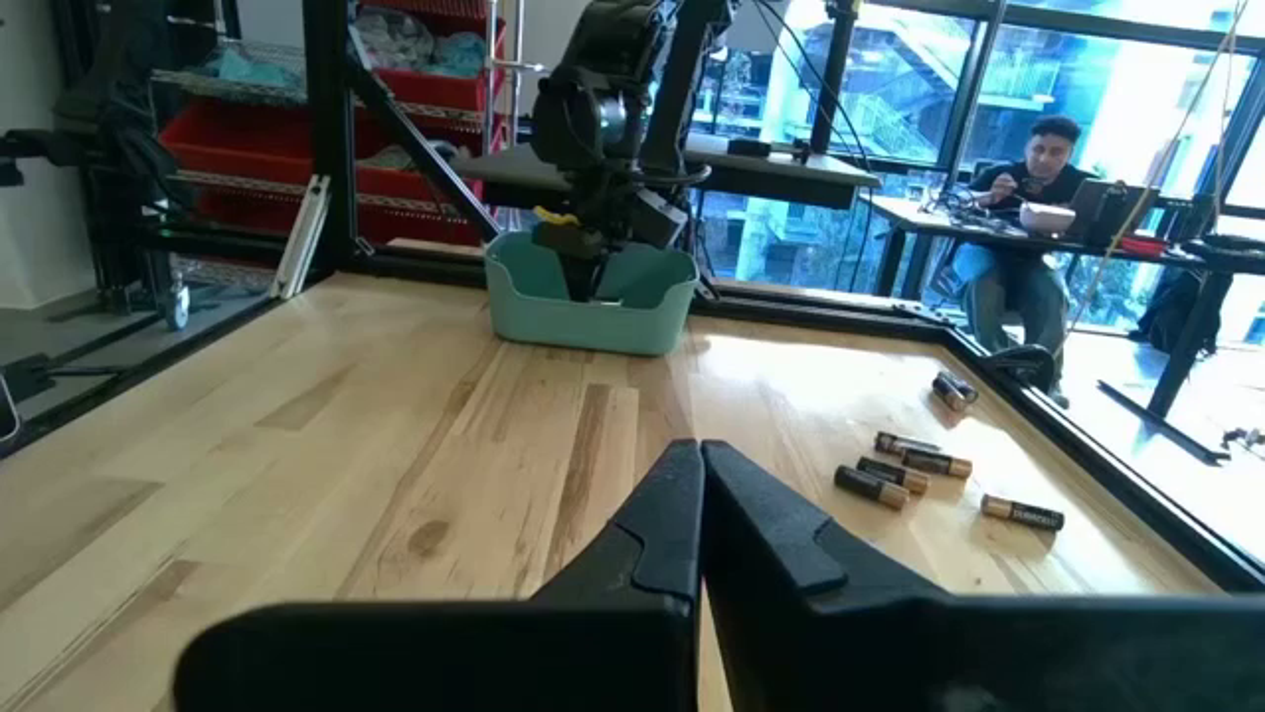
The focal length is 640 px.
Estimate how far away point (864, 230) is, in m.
3.034
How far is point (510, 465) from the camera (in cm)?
41.7
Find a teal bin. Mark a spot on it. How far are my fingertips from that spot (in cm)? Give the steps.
Where the fingertips would meet: pixel (705, 464), depth ~ 10.9 cm
Teal bin: pixel (629, 323), depth ~ 58.7 cm
Forward = object depth - fingertip depth = 58.7 - 10.9 = 47.8 cm
Right of the fingertips ~ -2.4 cm
Down from the fingertips ~ -4.8 cm
Total distance = sqrt(forward**2 + right**2 + down**2) = sqrt(47.8**2 + (-2.4)**2 + (-4.8)**2) = 48.1 cm
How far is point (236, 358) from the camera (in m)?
0.506
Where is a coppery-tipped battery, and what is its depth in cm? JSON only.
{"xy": [1020, 513], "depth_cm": 42.5}
